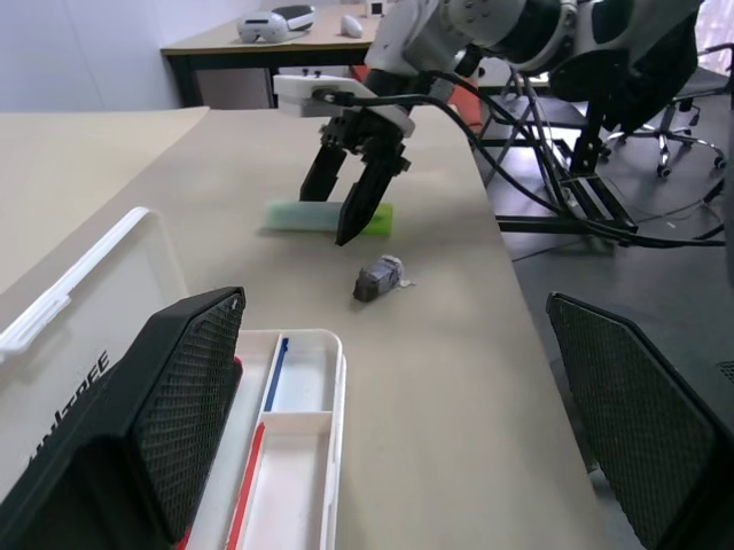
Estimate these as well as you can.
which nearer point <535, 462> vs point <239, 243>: point <535, 462>
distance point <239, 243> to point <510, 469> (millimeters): 273
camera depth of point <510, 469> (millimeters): 210
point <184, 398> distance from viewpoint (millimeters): 70
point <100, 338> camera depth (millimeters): 189
